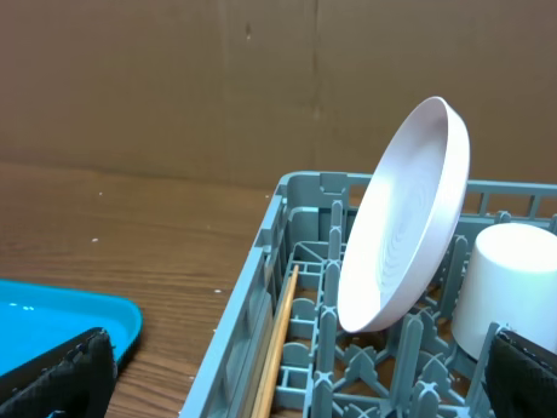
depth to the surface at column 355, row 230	36.4cm
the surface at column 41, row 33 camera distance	67.3cm
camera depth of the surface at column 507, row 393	8.4cm
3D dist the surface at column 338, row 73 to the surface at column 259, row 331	40.9cm
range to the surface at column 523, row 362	7.8cm
